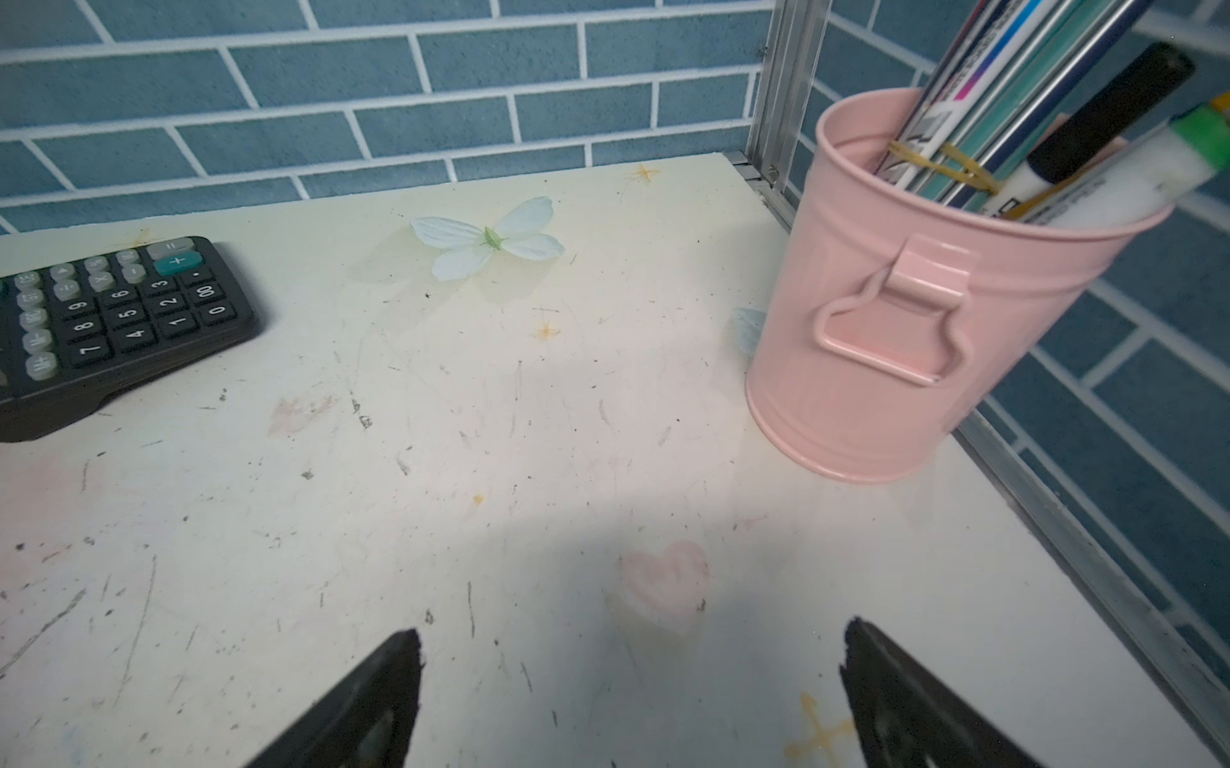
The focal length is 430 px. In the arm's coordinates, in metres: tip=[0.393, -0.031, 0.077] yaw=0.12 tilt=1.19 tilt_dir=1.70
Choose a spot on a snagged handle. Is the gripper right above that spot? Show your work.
Snagged handle: pixel (929, 273)
Going straight down, the gripper lands at: (624, 701)
Offset right in the picture ≈ 0.090 m
Offset up in the picture ≈ 0.086 m
Picture right, in the arm's axes = (cos(yaw), sin(yaw)) = (cos(0.12), sin(0.12)) = (0.993, 0.120)
Picture up, in the arm's axes = (-sin(yaw), cos(yaw)) = (-0.120, 0.993)
Move = offset right × picture right + offset up × picture up = 0.090 × (0.993, 0.120) + 0.086 × (-0.120, 0.993) = (0.079, 0.096) m
Target = tip + move = (0.393, -0.031) + (0.079, 0.096) = (0.472, 0.065) m
Distance to move = √(0.079² + 0.096²) = 0.124 m
Lined up (within 0.02 m)? 0.124 ≥ 0.02, so no
